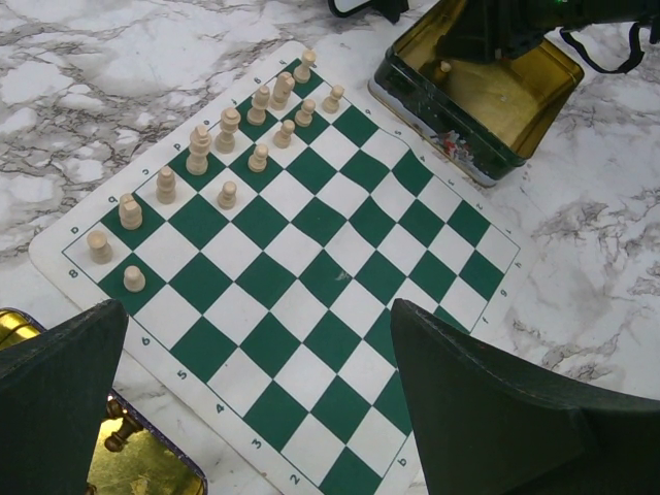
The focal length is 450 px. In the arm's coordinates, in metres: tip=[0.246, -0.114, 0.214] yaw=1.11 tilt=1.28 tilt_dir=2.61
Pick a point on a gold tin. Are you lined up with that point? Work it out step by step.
Gold tin: pixel (147, 469)
Going straight down, the gripper lands at: (207, 382)
Offset right in the image ≈ -0.036 m
Offset up in the image ≈ -0.057 m
Image right, in the arm's axes = (cos(yaw), sin(yaw)) = (cos(1.11), sin(1.11)) = (0.445, 0.896)
Image up, in the arm's axes = (-sin(yaw), cos(yaw)) = (-0.896, 0.445)
Move = offset right * image right + offset up * image up = -0.036 * (0.445, 0.896) + (-0.057) * (-0.896, 0.445) = (0.035, -0.058) m
Goal = tip + move = (0.246, -0.114) + (0.035, -0.058) = (0.281, -0.172) m
Distance to move = sqrt(0.035^2 + (-0.058)^2) = 0.068 m
Lined up (within 0.02 m)? 0.068 >= 0.02, so no
